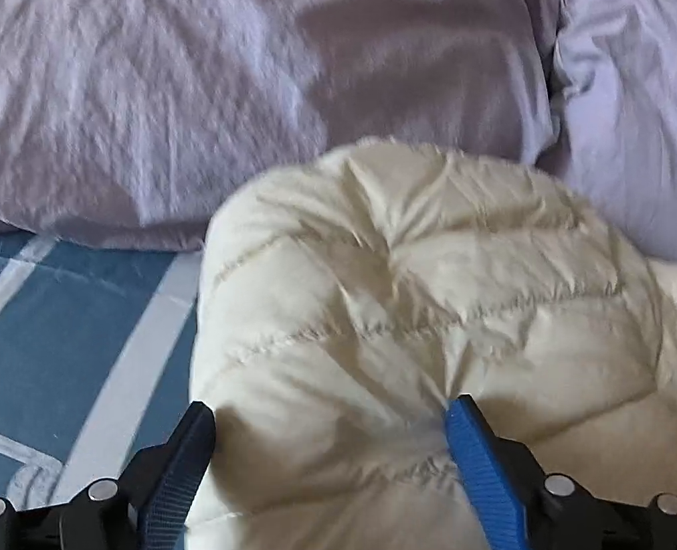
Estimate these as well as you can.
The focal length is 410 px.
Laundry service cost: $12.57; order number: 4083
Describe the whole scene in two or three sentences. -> A cream, quilted puffy item that looks like a puffer jacket lies on a bed with a blue and white patterned sheet. Pale purple pillows rest behind it. Two black gripper fingers with blue ribbed pads reach in from the bottom of the view.
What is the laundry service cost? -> $12.57
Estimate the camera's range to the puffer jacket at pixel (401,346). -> around 12 cm
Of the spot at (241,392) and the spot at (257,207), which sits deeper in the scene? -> the spot at (257,207)
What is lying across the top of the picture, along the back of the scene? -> Light purple pillows are lying along the top of the picture.
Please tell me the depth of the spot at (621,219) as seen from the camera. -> around 27 cm
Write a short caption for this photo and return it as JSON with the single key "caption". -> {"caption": "A robot gripper reaches toward a cream quilted garment on a bed"}
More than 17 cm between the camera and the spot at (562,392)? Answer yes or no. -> no
